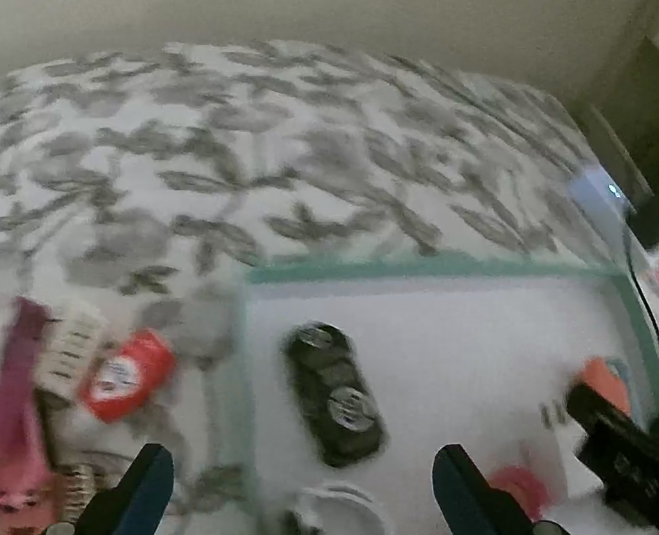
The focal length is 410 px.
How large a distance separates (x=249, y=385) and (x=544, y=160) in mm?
361

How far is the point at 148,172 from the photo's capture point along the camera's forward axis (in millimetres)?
270

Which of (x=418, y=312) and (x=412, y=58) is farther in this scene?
(x=412, y=58)

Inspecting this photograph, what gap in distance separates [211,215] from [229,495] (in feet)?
0.561

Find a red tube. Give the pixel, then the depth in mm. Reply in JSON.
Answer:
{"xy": [127, 378], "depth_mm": 176}

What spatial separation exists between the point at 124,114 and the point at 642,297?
0.481 meters

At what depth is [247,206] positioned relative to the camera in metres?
0.266

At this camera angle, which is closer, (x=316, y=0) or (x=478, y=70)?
(x=316, y=0)

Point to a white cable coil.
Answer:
[349,534]

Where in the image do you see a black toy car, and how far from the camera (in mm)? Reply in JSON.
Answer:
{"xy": [334, 396], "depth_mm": 176}

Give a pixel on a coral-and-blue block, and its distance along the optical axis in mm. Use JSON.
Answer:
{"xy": [604, 382], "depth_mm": 210}

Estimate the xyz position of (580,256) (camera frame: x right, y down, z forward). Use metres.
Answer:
(0.217, -0.019, 0.307)

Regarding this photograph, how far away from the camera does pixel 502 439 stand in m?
0.205

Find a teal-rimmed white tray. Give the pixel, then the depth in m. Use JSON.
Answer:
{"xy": [435, 270], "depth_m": 0.234}

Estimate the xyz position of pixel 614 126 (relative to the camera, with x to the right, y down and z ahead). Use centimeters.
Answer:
(41.5, -22.8, 46.8)

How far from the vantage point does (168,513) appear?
15.9 centimetres

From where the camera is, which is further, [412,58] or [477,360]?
[412,58]

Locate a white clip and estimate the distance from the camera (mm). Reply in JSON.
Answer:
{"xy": [73, 345], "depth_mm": 177}

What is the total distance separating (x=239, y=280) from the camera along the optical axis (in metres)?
0.201

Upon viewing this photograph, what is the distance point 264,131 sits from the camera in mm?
310

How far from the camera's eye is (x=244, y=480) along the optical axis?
0.575 feet

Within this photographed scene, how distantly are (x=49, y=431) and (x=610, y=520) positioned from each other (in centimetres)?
34.2

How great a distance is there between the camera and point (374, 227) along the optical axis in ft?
0.900
